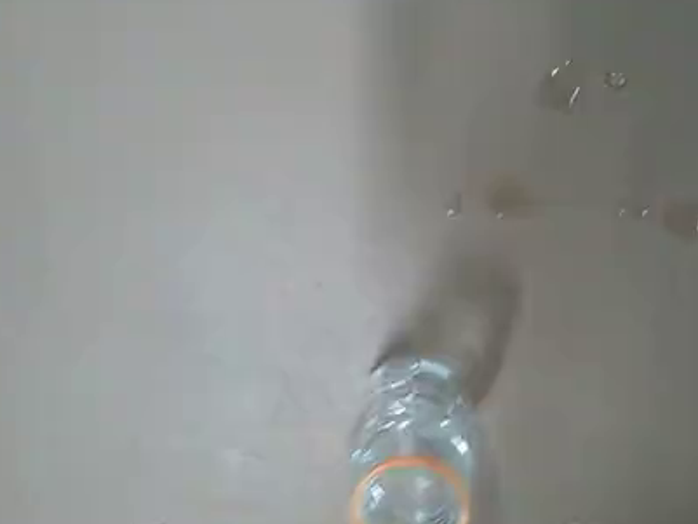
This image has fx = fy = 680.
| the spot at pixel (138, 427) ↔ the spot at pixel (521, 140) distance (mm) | 237 |
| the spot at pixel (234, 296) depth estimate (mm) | 332 |
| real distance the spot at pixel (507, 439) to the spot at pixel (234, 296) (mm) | 152 |
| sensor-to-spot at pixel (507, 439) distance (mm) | 327 |
